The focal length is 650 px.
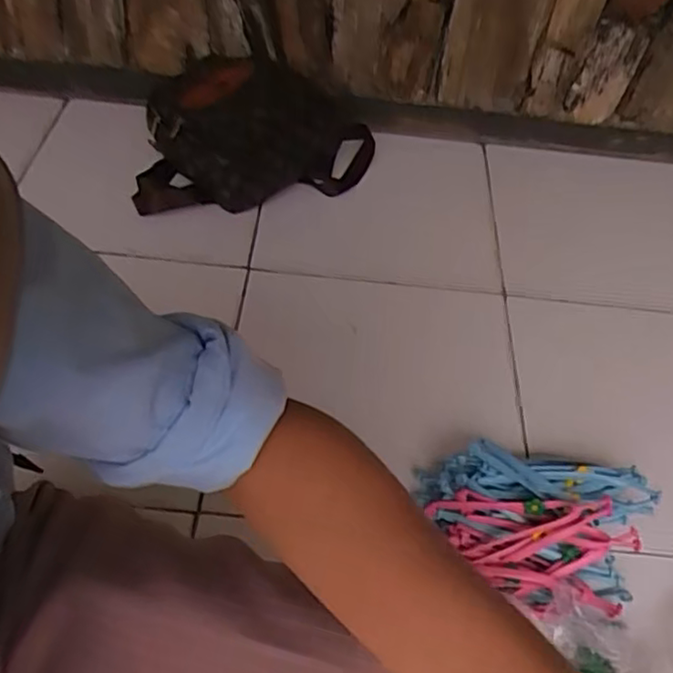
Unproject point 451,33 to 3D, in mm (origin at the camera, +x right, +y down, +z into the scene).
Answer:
(191, -501, 1076)

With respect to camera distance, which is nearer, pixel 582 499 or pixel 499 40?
pixel 582 499

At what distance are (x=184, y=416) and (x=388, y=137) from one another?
3.087ft

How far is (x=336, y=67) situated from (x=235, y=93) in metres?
0.206

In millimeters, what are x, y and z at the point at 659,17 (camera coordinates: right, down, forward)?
(508, -500, 1022)

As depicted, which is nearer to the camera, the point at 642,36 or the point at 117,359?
the point at 117,359

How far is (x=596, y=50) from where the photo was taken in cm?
108.0

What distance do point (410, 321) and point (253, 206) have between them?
0.306 metres

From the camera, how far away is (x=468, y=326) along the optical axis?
37.03 inches

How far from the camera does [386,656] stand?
0.252m

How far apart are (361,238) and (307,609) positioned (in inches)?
29.82

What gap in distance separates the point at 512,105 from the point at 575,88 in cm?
10.6

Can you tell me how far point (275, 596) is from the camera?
32.6cm

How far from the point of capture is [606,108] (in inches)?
45.16

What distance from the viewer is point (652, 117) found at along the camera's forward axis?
1.153 meters

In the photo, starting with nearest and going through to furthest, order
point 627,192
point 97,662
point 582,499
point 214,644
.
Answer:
point 214,644 → point 97,662 → point 582,499 → point 627,192

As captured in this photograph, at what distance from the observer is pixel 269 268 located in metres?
0.986

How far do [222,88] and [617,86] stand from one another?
668 mm

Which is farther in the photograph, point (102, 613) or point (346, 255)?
point (346, 255)

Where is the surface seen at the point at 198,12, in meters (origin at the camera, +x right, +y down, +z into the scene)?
(-0.223, -0.523, 1.051)

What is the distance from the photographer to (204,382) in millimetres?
287

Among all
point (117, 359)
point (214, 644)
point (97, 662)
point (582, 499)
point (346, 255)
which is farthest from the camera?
point (346, 255)

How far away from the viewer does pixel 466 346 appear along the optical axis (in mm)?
923
